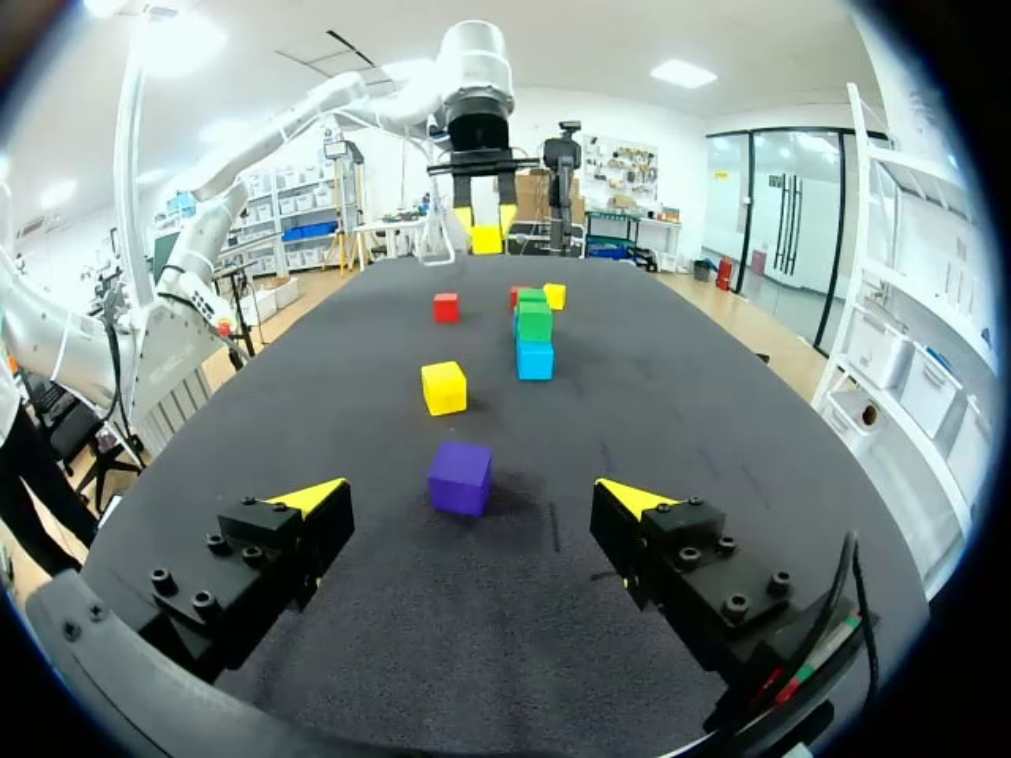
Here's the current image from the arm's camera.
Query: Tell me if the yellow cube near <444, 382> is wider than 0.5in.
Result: yes
